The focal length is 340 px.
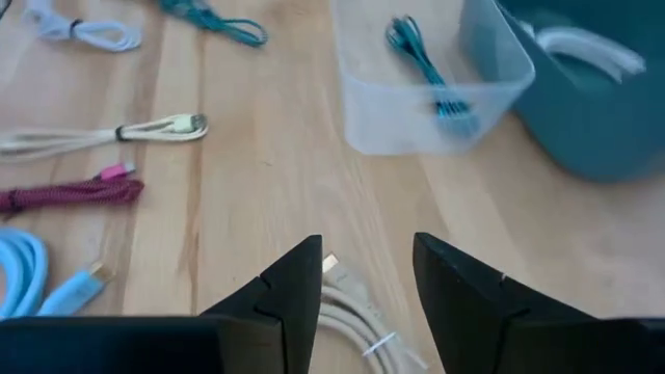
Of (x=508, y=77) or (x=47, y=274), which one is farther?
(x=508, y=77)

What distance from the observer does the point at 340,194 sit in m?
0.279

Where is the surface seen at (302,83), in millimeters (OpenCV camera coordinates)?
(-34, -110, 353)

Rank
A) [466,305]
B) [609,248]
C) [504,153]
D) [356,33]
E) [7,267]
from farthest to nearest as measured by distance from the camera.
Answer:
[356,33], [504,153], [609,248], [7,267], [466,305]

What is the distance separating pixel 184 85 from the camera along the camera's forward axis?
1.129 feet

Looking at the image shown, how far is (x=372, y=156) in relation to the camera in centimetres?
30.3

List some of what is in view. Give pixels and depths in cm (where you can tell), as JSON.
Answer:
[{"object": "teal cable", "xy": [426, 62]}, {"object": "beige coil", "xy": [353, 305], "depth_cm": 22.9}]

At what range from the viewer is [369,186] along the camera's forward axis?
28.5cm

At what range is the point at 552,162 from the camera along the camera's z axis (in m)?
0.306

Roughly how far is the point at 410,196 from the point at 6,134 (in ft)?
1.168

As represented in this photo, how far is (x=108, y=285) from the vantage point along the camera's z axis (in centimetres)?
22.9

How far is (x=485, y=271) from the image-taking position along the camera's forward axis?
7.6cm

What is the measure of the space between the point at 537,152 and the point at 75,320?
355 mm

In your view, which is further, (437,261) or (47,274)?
(47,274)

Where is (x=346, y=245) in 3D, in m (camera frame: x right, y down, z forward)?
(0.009, 0.043, 0.253)

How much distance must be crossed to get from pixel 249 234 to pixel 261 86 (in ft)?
0.551

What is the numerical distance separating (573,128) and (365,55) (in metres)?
0.223

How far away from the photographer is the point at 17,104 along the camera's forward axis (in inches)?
12.57
